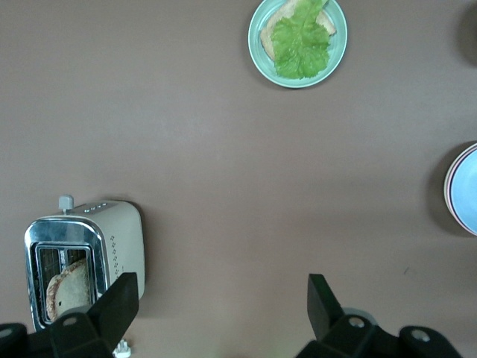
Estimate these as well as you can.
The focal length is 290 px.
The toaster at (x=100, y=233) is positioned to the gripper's left.
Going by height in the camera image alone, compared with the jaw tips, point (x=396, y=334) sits lower.
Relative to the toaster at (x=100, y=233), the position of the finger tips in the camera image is lower.
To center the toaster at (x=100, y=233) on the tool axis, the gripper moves 24 cm to the left and 6 cm down.
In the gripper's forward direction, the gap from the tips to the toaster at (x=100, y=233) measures 34 cm.
